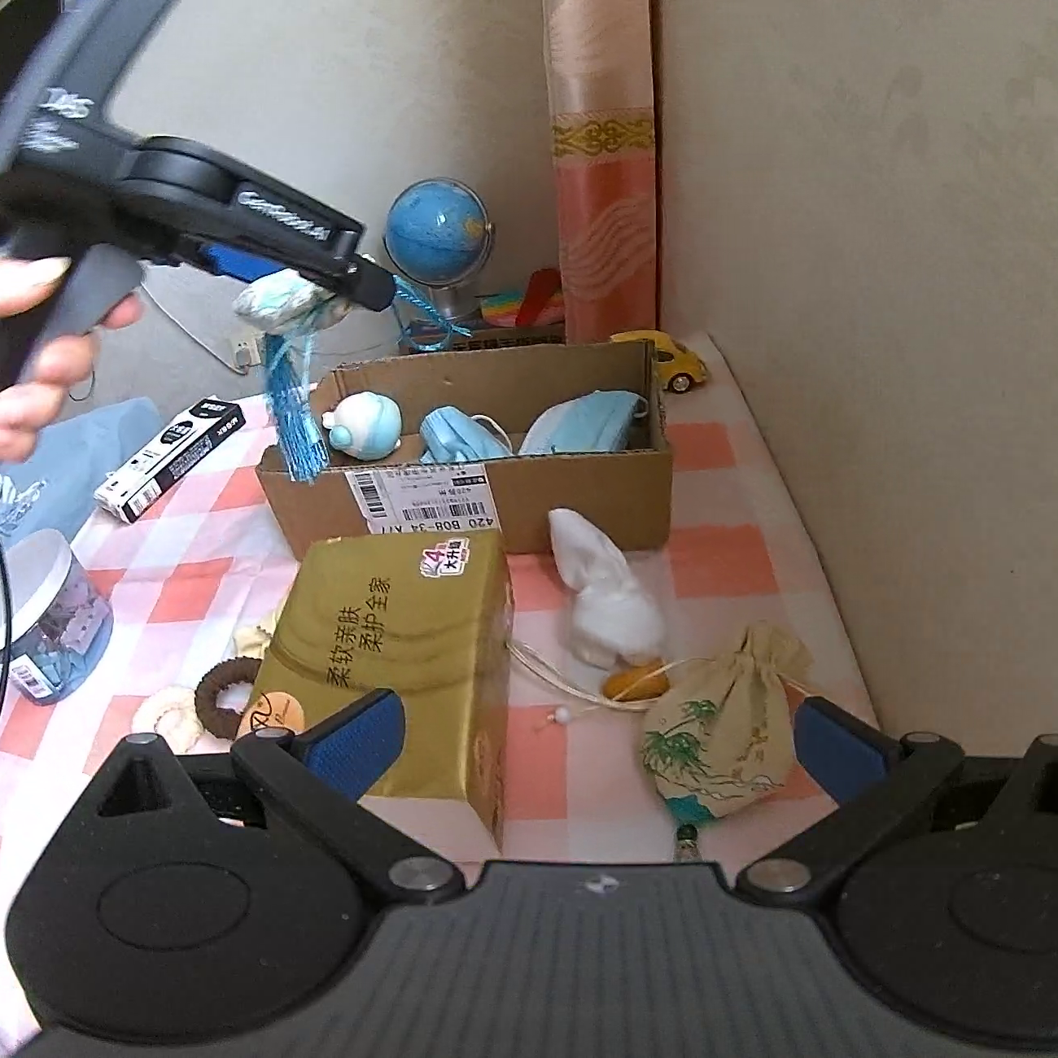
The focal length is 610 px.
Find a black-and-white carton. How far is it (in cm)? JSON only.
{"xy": [171, 455], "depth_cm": 42.2}
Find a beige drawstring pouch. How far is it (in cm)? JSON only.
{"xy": [727, 732], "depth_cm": 22.7}
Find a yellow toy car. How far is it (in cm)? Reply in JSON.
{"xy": [675, 362], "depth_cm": 45.7}
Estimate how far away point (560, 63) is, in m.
0.61
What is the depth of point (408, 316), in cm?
122.9
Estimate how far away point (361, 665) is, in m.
0.21
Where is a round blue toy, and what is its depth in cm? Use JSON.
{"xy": [366, 424], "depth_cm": 37.0}
